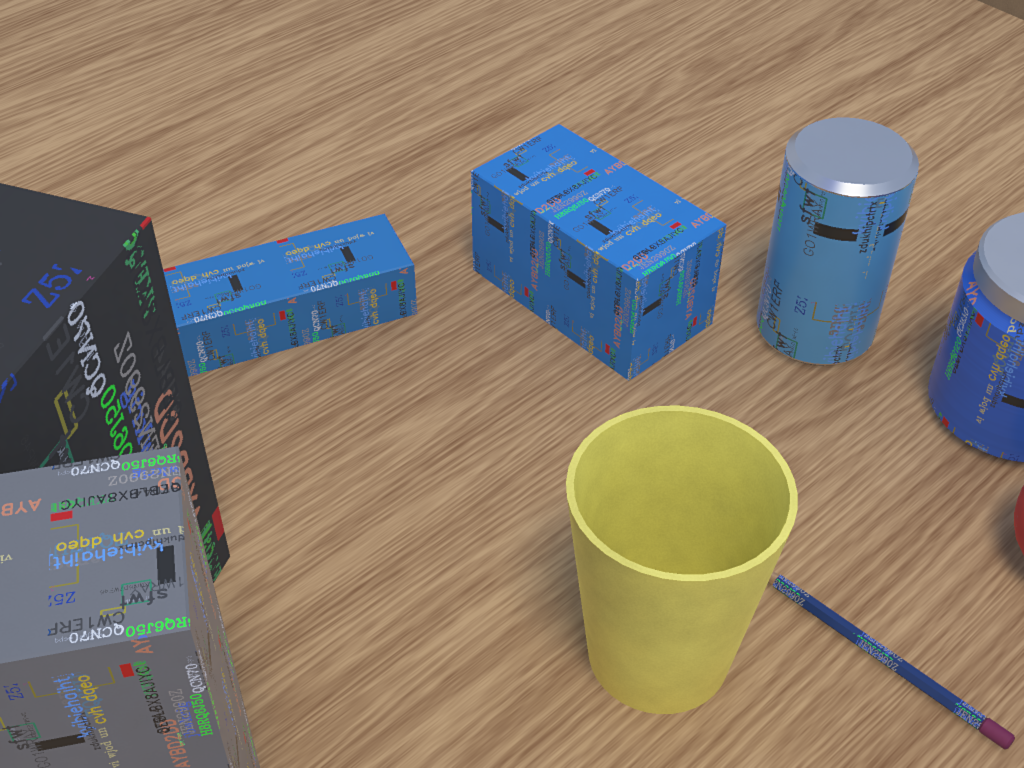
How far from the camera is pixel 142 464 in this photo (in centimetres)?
41.6

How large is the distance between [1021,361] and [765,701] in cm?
20.5

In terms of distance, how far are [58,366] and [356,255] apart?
0.298 m

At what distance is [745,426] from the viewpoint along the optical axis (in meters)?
0.551

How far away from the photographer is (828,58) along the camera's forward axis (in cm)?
96.5

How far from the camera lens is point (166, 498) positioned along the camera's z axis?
406 millimetres

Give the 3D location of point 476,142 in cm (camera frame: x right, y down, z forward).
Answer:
(-2.3, -16.0, 89.0)

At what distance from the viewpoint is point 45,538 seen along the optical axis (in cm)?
39.5

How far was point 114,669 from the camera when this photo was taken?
1.241ft

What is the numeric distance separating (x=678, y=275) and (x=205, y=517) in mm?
272

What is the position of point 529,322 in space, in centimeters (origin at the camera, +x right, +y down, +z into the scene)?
(1.0, -3.5, 76.5)

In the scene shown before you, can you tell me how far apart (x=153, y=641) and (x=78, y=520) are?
0.164ft

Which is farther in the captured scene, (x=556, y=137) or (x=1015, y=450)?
(x=556, y=137)

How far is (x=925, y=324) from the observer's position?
30.09 inches

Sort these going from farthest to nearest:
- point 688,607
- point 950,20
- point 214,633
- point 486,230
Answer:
1. point 950,20
2. point 486,230
3. point 688,607
4. point 214,633

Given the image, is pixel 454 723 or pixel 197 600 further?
pixel 454 723

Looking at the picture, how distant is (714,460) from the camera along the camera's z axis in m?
0.568
